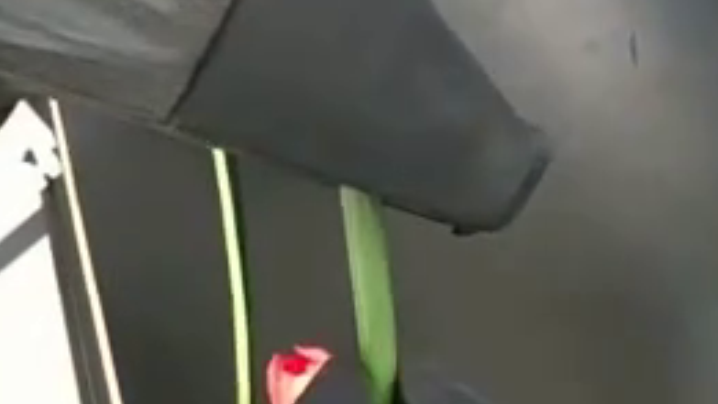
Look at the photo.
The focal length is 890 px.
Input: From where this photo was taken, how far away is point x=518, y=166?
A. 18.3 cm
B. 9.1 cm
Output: B. 9.1 cm
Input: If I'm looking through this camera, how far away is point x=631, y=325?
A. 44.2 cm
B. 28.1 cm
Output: B. 28.1 cm
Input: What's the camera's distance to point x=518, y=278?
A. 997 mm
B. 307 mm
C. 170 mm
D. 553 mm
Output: B. 307 mm
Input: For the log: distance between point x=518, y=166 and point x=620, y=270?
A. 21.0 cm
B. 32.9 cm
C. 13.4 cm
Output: A. 21.0 cm
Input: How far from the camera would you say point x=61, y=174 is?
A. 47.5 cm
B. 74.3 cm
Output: A. 47.5 cm
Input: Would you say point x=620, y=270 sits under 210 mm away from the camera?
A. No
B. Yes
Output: A. No
